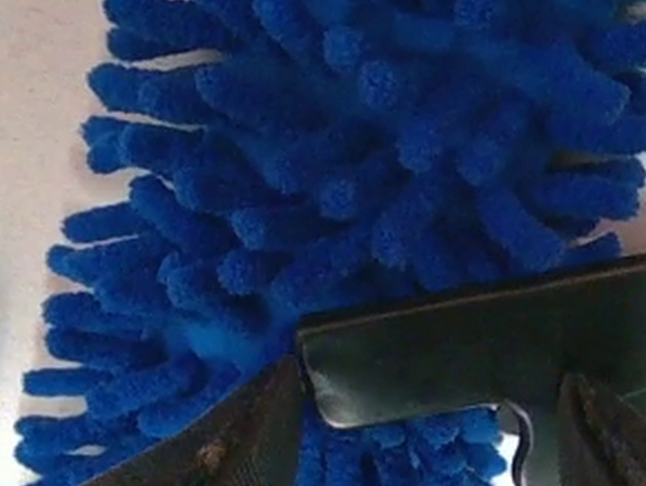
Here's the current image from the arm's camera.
**Distance, point (x=43, y=415) to the duster near (x=442, y=32)?
A) 2.9 inches
B) 9.9 inches
C) 1.6 inches
D) 5.4 inches**
D

**Point (x=644, y=130) and point (x=65, y=440): which of them is farther from the lens?
A) point (x=644, y=130)
B) point (x=65, y=440)**
B

**So how far is point (x=65, y=440) from point (x=157, y=317)?
A) 1.6 inches
B) 3.0 inches
C) 10.9 inches
D) 5.8 inches**
A

**Depth difference? point (x=157, y=317) vs. the duster near (x=442, y=32).
A) 1.1 inches
B) 0.3 inches
C) 0.6 inches**
A

**Give the depth of point (x=110, y=295) relative to the camera.
A) 11.4 inches
B) 3.1 inches
C) 5.9 inches
D) 1.6 inches**
C

